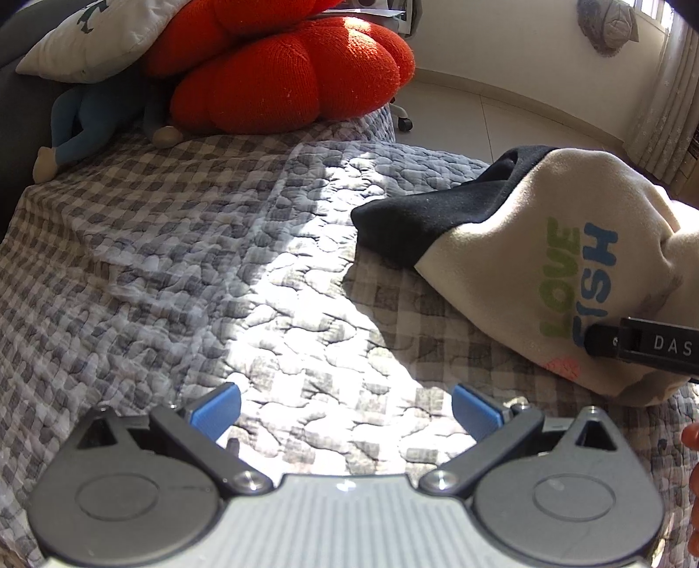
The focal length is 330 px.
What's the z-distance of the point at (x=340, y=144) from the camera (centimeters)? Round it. 30 centimeters
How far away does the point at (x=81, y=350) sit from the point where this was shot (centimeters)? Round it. 19 centimeters
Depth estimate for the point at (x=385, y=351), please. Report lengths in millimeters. 191 millimeters
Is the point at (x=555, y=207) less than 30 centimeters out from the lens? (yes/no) yes
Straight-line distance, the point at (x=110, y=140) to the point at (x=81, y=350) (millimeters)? 397 millimeters
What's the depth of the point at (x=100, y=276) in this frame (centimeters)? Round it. 23 centimeters
